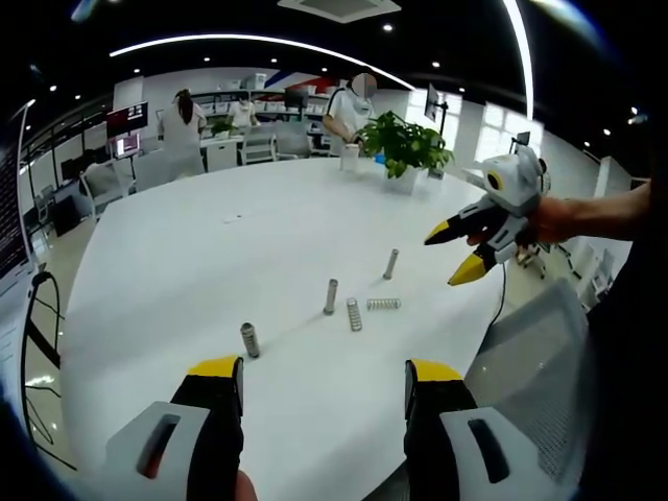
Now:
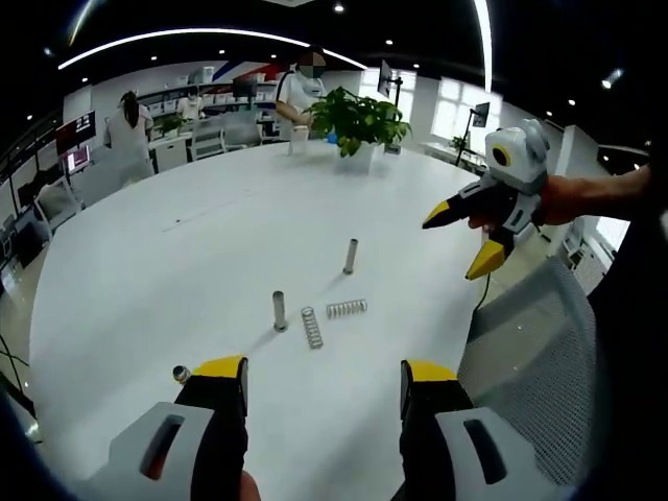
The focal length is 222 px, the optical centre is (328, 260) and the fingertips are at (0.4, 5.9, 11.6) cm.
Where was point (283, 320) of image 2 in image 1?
[332, 306]
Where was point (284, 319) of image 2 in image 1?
[333, 305]
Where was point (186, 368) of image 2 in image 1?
[252, 326]
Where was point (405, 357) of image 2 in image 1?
[413, 356]
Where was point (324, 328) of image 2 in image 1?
[364, 317]
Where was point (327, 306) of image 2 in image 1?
[367, 300]
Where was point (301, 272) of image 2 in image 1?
[347, 272]
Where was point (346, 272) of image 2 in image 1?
[385, 277]
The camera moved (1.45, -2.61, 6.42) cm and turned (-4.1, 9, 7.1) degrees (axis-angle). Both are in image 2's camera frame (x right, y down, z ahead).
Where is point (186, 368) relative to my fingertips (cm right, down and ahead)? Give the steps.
Same point in image 1: (252, 326)
Lens distortion: too large to triangulate
Depth ≈ 14.3 cm
Right of the camera ≈ -12.1 cm
Down from the camera ≈ 9.3 cm
Offset = (right, down, depth) − fingertips = (-12.1, 9.3, 14.3) − (0.4, 5.9, 11.6) = (-12.5, 3.4, 2.7) cm
Between the fingers? no
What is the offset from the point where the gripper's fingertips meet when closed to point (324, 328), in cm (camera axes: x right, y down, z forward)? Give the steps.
Same point in image 1: (364, 317)
Lens distortion: small
Corrected for the turn = (364, 317) rotated by (4.1, -9, -7.1) degrees = (334, 297)
Shift in y = 297 − 328 = -31 px
Pixels from centre = 297 − 260 = 37 px
Depth = (focal length × move down − pixels from centre × move ahead) / shift = (222 × (-2.61) − 37 × 6.42) / (-31) = (-579.42 − 237.54) / (-31) = -816.96 / (-31) = 26.4 cm
Right of the camera ≈ -0.6 cm
Down from the camera ≈ 8.4 cm
Offset = (right, down, depth) − fingertips = (-0.6, 8.4, 26.4) − (0.4, 5.9, 11.6) = (-1.0, 2.5, 14.8) cm
Between the fingers? no
